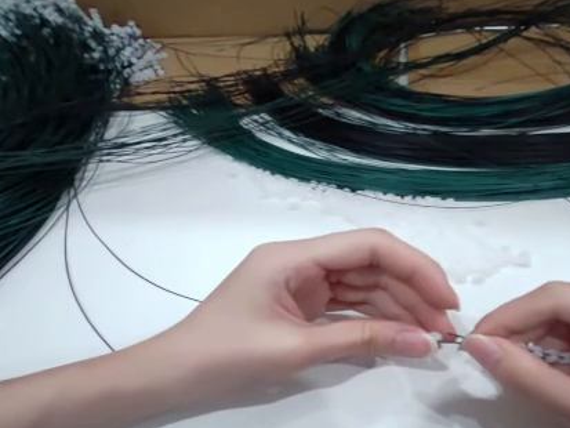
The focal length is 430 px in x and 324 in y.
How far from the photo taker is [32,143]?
337 mm

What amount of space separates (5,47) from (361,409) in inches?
17.89

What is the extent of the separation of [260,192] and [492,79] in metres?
0.23

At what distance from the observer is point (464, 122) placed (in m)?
0.34

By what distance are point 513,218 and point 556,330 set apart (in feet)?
0.38

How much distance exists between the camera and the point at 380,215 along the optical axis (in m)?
0.27

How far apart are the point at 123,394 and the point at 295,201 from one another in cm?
18.8

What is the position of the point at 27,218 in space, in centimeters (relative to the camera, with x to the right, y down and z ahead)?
(-16.6, 0.6, 30.7)

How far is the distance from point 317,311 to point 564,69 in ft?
1.16

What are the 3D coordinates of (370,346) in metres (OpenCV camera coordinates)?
(0.033, 0.066, 0.155)

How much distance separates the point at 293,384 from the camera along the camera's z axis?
0.18m

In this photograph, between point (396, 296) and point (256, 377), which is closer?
point (256, 377)

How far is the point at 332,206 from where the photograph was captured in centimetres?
28.6

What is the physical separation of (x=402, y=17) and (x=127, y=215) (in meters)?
0.36

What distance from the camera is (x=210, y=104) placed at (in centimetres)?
40.9

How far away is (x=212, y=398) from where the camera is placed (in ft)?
0.48

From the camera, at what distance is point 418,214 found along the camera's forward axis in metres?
0.27

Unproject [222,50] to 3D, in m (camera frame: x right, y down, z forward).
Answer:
(-0.058, -0.205, 0.503)

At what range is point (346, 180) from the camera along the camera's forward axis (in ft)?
1.00
